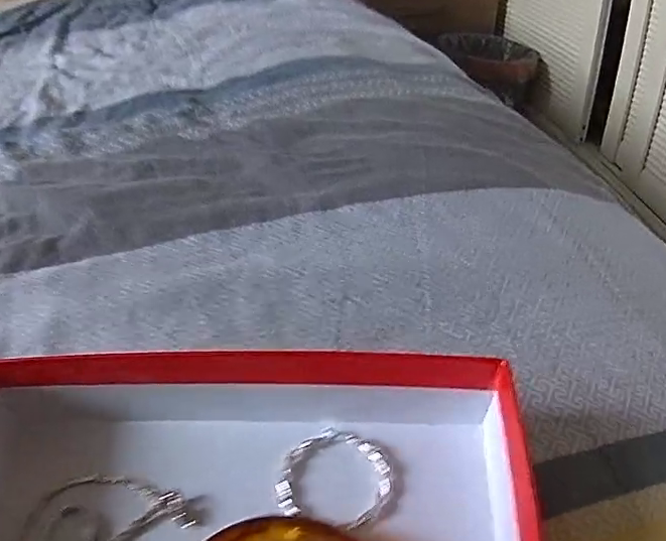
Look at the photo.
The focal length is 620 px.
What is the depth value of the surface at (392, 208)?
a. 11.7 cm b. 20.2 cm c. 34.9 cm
c
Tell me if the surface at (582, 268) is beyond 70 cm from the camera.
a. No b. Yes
a
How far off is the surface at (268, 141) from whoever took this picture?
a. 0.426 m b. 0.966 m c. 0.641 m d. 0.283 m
a
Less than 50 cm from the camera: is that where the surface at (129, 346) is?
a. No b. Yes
b
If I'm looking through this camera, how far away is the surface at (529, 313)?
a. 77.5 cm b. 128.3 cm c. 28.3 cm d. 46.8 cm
c
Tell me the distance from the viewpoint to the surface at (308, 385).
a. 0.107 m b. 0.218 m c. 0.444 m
b
